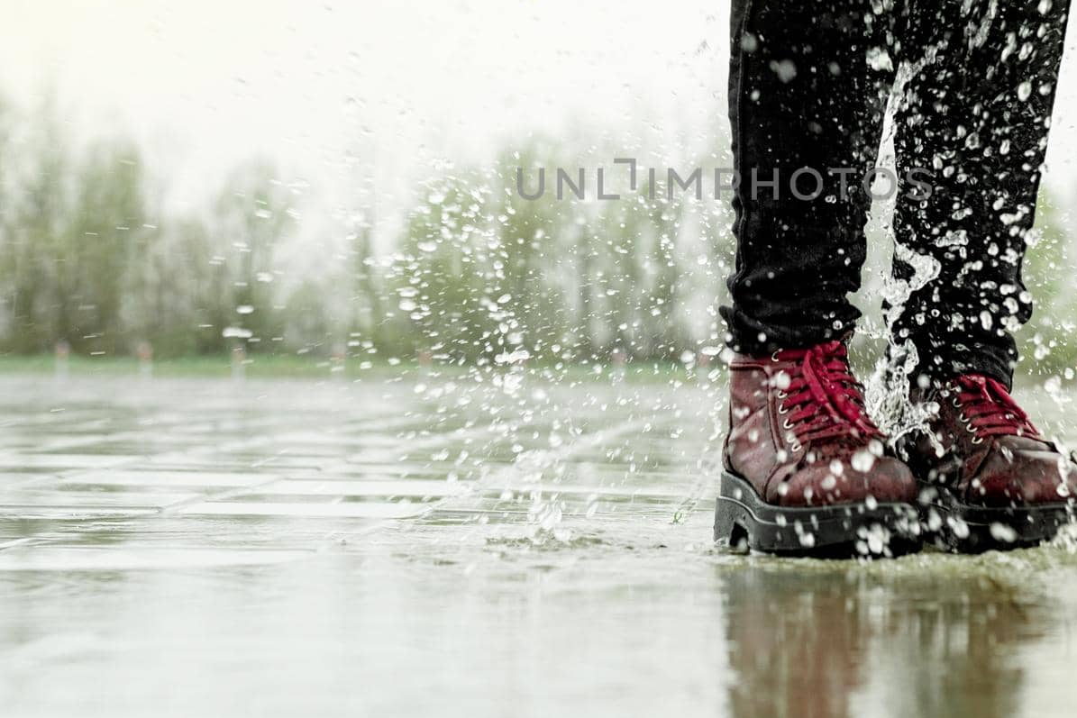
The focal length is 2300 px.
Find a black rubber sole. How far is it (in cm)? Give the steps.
Position in the image: (814, 526)
Endpoints: (717, 517), (920, 535)
Size in pixels = √((920 − 717)² + (535 − 517)²) = 204 px
Actual size ≈ 17.3 cm
Distance from the camera = focal length × actual size / size in pixels = 2300 × 17.3 / 204 = 195.0 cm
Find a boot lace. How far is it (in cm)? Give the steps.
Position in the image: (824, 396)
Endpoints: (800, 350), (845, 442)
Size in pixels = √((845 − 800)² + (442 − 350)²) = 102 px
Actual size ≈ 9.0 cm
Distance from the camera = focal length × actual size / size in pixels = 2300 × 9.0 / 102 = 202.9 cm
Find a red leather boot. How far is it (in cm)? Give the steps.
Position in the image: (809, 463)
Endpoints: (752, 358), (862, 555)
Size in pixels = √((862 − 752)² + (555 − 358)²) = 226 px
Actual size ≈ 19.4 cm
Distance from the camera = focal length × actual size / size in pixels = 2300 × 19.4 / 226 = 197.4 cm
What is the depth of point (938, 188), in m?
2.191
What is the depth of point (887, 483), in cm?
195.8
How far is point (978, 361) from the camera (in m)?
2.153
